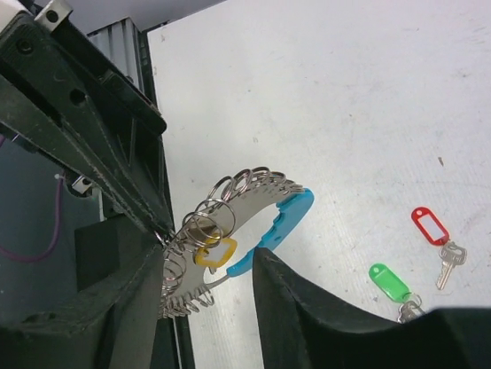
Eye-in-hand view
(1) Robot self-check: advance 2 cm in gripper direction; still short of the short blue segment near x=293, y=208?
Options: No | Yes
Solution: Yes
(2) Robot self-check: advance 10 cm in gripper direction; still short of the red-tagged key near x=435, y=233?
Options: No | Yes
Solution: Yes
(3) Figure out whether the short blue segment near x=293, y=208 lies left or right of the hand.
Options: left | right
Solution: right
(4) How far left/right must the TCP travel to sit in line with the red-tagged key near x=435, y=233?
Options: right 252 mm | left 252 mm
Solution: right 252 mm
